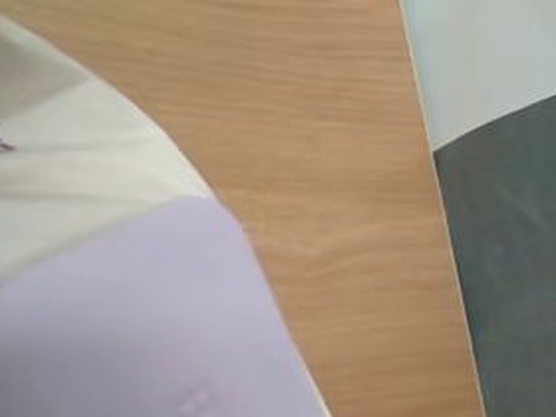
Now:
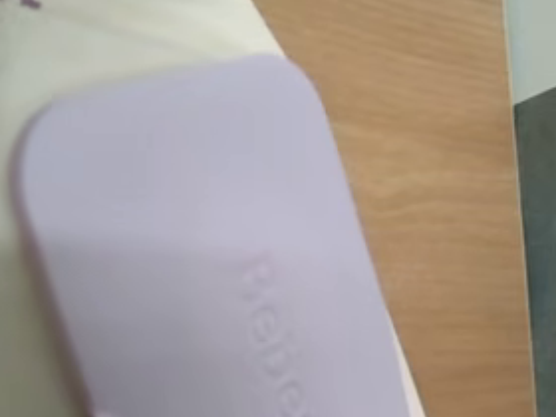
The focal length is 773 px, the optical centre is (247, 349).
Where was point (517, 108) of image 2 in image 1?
[436, 155]
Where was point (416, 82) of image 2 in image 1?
[333, 144]
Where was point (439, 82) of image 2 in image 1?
[357, 141]
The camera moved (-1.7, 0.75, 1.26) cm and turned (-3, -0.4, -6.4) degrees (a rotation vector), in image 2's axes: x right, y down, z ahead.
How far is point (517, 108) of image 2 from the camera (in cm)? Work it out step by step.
In image 1: (436, 155)
Lens distortion: small
Without the rotation = (436, 155) rotated by (3, 0.4, 6.4) degrees = (467, 134)
Shift in x = 467 - 517 = -50 px
Pixels from centre = 467 - 247 = 220 px
Depth = (focal length · move right - pixels from centre · move ahead) / shift = (773 · (-1.7) - 220 · 1.26) / (-50) = (-1314.1 - 277.2) / (-50) = -1591.3 / (-50) = 31.8 cm
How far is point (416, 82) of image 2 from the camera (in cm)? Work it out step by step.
In image 1: (333, 144)
Lens distortion: small
Without the rotation = (333, 144) rotated by (3, 0.4, 6.4) degrees = (365, 111)
Shift in x = 365 - 416 = -51 px
Pixels from centre = 365 - 247 = 118 px
Depth = (focal length · move right - pixels from centre · move ahead) / shift = (773 · (-1.7) - 118 · 1.26) / (-51) = (-1314.1 - 148.68) / (-51) = -1462.78 / (-51) = 28.7 cm
